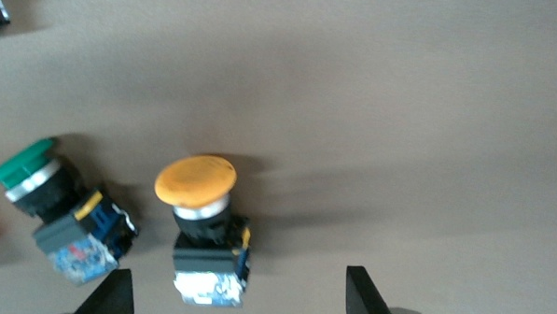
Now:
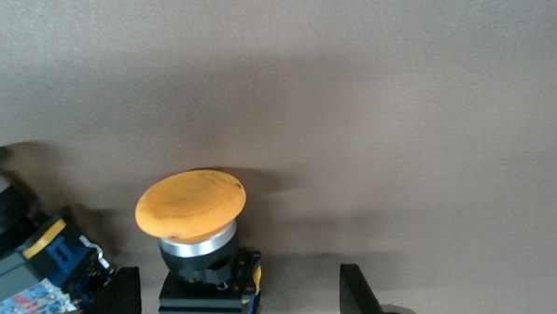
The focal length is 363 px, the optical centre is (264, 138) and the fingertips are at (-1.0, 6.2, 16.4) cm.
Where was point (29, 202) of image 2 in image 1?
[74, 178]
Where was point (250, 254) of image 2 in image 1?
[241, 219]
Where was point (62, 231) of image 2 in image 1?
[101, 200]
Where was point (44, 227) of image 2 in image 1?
[86, 197]
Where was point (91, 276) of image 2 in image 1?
[122, 235]
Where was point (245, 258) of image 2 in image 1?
[237, 222]
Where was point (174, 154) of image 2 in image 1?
[182, 143]
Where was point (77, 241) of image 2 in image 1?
[111, 208]
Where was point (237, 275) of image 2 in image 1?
[230, 234]
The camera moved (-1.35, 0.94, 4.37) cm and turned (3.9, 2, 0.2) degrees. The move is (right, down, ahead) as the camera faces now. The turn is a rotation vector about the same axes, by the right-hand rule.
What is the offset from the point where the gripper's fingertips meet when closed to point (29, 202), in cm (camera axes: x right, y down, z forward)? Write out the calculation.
Same point in image 1: (74, 178)
Lens distortion: small
With the camera's turn undone = (74, 178) rotated by (-3.9, -2, -0.2) degrees = (56, 205)
Shift in x = 56 − 29 = 27 px
Pixels from centre = 56 − 264 = -208 px
Depth = (focal length × move right − pixels from centre × move ahead) ÷ shift = (363 × (-1.35) − (-208) × 4.37) ÷ 27 = (-490.05 − (-908.96)) ÷ 27 = 418.91 ÷ 27 = 15.5 cm
Right of the camera ≈ -10.2 cm
Down from the camera ≈ 2.7 cm
From the fingertips = (right, down, depth) − fingertips = (-10.2, 2.7, 15.5) − (-1.0, 6.2, 16.4) = (-9.2, -3.5, -0.9) cm
Between the fingers? no
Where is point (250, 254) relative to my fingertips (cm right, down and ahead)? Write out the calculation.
Same point in image 1: (241, 219)
Lens distortion: small
With the camera's turn undone = (241, 219) rotated by (-3.9, -2, -0.2) degrees = (228, 246)
Shift in x = 228 − 250 = -22 px
Pixels from centre = 228 − 264 = -36 px
Depth = (focal length × move right − pixels from centre × move ahead) ÷ shift = (363 × (-1.35) − (-36) × 4.37) ÷ (-22) = (-490.05 − (-157.32)) ÷ (-22) = -332.73 ÷ (-22) = 15.1 cm
Right of the camera = (x − centre x) × depth ÷ focal length = (250 − 264) × 15.1 ÷ 363 = -0.6 cm
Down from the camera = (y − centre y) × depth ÷ focal length = (254 − 138) × 15.1 ÷ 363 = 4.8 cm
From the fingertips = (right, down, depth) − fingertips = (-0.6, 4.8, 15.1) − (-1.0, 6.2, 16.4) = (0.4, -1.4, -1.3) cm
Between the fingers? maybe
